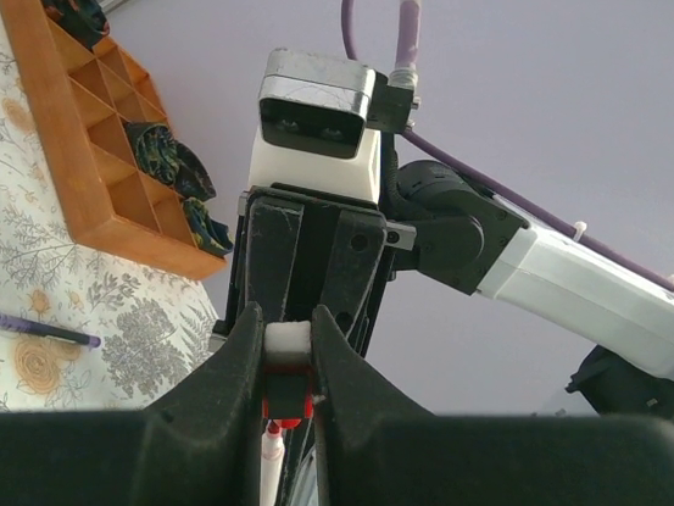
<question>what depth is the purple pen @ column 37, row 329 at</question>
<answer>36.2 cm.</answer>
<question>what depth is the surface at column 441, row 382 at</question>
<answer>79.0 cm.</answer>
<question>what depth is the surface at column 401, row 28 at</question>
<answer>23.0 cm.</answer>
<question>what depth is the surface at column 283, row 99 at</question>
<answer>19.1 cm.</answer>
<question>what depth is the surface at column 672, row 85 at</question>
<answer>74.5 cm.</answer>
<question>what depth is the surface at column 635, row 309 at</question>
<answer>36.5 cm.</answer>
